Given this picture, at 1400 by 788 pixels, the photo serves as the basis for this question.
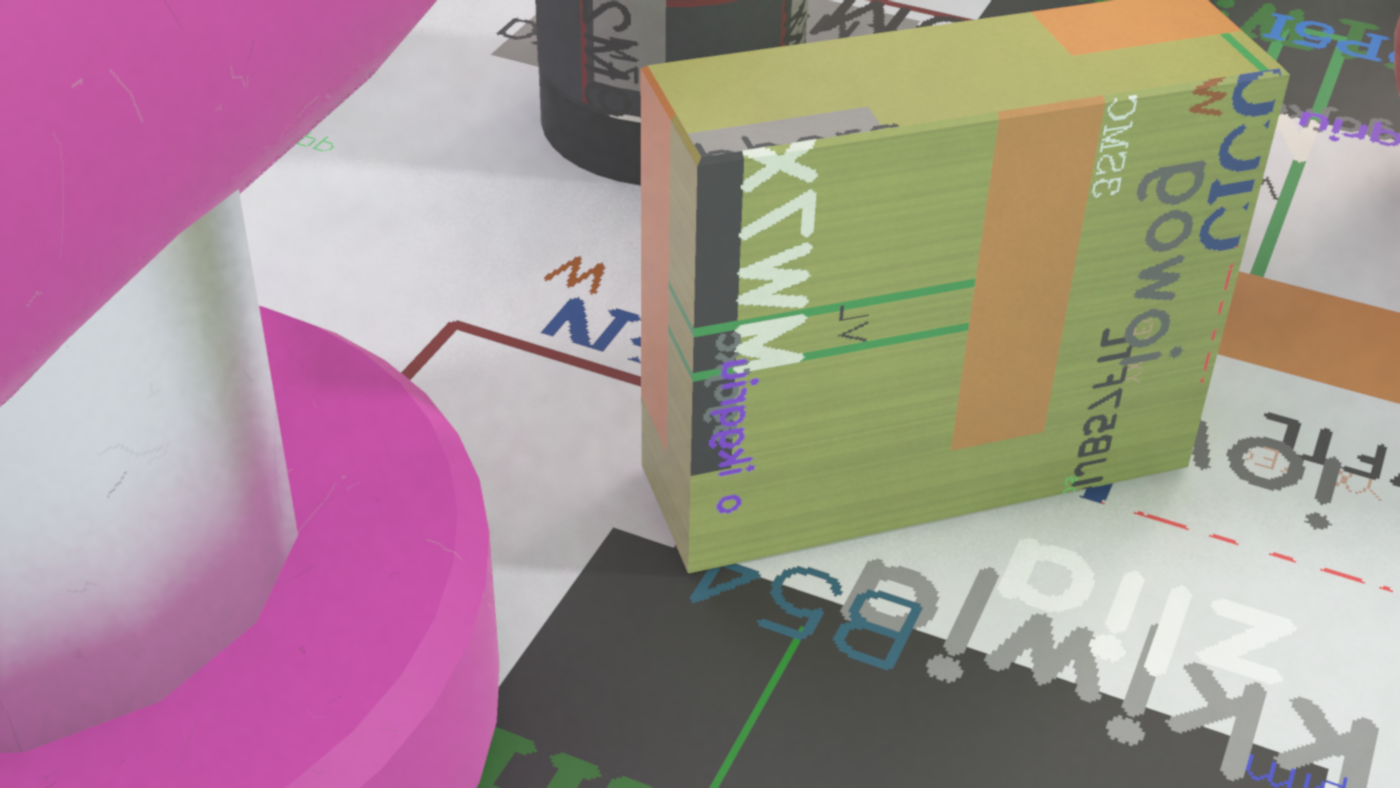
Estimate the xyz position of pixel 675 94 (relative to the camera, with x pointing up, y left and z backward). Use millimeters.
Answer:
(41, 3, -246)

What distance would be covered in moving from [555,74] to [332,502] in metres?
0.15

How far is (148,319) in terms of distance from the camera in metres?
0.19

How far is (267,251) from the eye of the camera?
347 millimetres

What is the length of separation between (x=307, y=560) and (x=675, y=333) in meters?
0.06

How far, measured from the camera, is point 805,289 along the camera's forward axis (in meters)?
0.25

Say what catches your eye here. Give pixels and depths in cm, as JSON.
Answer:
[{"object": "box", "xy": [939, 266], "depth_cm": 25.7}]

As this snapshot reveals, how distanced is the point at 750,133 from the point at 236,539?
0.08 meters

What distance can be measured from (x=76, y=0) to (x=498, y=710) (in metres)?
0.14

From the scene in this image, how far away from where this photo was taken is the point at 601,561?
0.28m

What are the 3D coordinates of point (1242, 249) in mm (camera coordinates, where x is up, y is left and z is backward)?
(22, -83, -274)

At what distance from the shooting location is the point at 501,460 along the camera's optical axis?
0.30 meters

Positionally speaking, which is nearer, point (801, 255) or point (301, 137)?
point (301, 137)

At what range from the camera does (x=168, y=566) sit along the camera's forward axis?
0.21 metres

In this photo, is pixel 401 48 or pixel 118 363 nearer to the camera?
pixel 118 363

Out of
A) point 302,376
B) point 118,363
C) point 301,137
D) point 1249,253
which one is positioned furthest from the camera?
point 1249,253

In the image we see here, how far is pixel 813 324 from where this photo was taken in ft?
0.84

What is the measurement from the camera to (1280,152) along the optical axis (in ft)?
1.25
